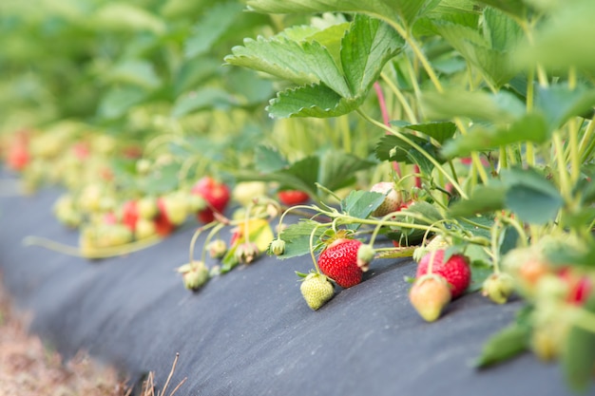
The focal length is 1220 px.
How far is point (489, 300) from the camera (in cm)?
65.1
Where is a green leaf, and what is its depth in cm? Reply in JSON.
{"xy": [291, 62], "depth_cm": 74.6}
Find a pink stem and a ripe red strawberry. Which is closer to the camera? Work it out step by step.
Pink stem: pixel (387, 122), depth ≈ 84.5 cm
Ripe red strawberry: pixel (448, 270), depth ≈ 66.3 cm
Depths: 66.3 < 84.5
Closer: ripe red strawberry
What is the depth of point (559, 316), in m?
0.54
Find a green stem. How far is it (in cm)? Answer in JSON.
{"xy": [418, 149], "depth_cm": 75.1}
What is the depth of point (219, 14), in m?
1.09
